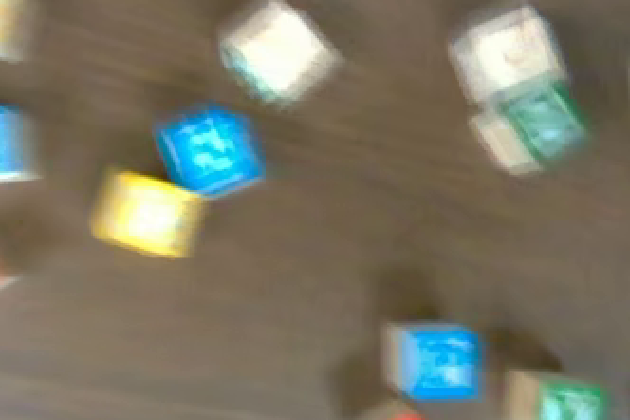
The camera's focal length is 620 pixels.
- Is the blue-lettered cube near (209, 145)'s width under 2 inches? Write 1 for yes and 0 for no.
- 1
- Can you tell how far the wooden cube near (555, 409) is from the camera?
- Around 11 inches.
- the depth at the blue-lettered cube near (209, 145)?
- I'd say 11 inches.
